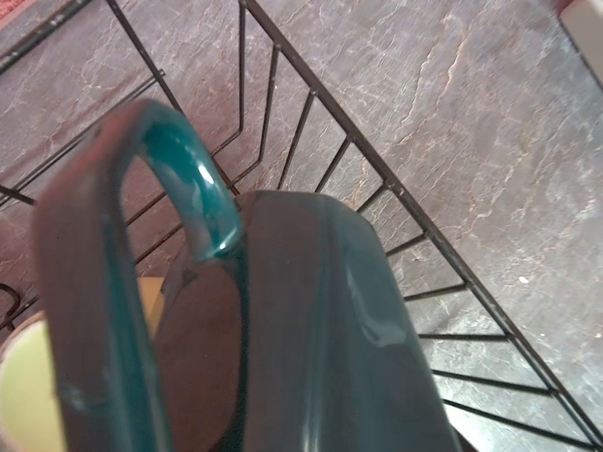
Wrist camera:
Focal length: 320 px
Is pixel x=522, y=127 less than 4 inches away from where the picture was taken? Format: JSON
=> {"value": false}
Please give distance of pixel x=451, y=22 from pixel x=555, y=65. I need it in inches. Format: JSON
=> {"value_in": 3.6}
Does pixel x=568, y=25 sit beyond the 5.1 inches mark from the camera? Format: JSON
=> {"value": true}
